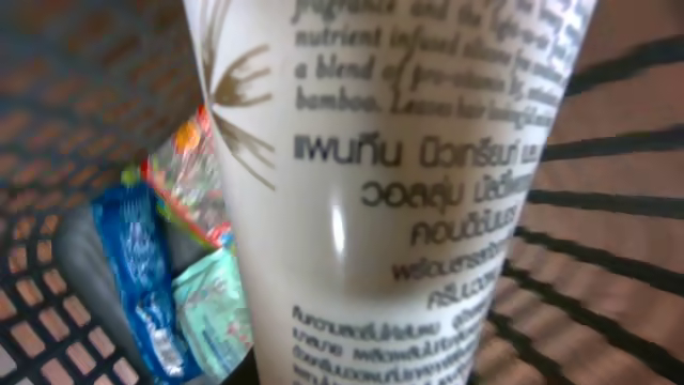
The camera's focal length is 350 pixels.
Tell me the distance from the camera to the spot at column 166, row 45. about 20 cm
The spot at column 131, row 70 — depth? about 20 cm
Estimate depth: the spot at column 87, row 141. about 24 cm
Give an estimate of the distance between the spot at column 83, row 21 and the spot at column 87, row 141. about 11 cm
For this photo, is the spot at column 51, row 304 or the spot at column 83, row 21 closer to the camera? the spot at column 83, row 21
How much more distant from the viewpoint is the spot at column 80, row 305 than the spot at column 661, row 252? about 15 cm
how far away is the spot at column 80, row 305 from the spot at column 131, row 70 about 24 cm
